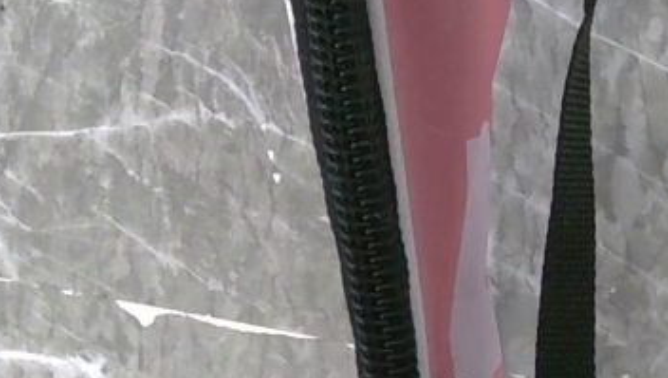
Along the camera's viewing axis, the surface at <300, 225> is 14.9 inches out.
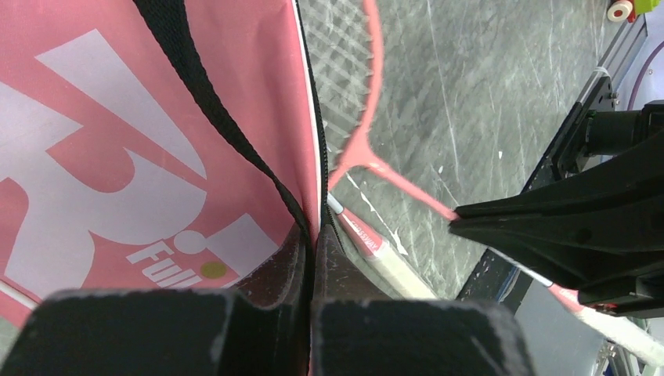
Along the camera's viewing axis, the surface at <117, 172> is 6.7 inches out.
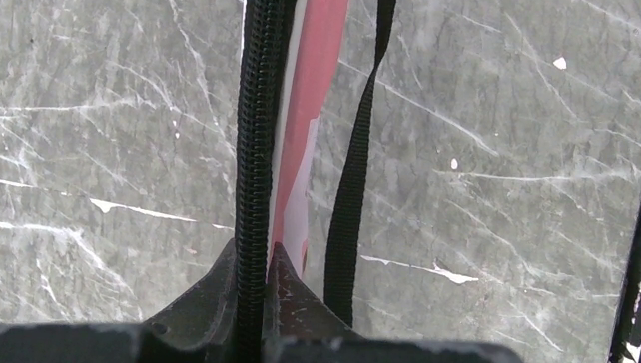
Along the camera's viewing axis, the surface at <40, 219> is 14.4 inches out.
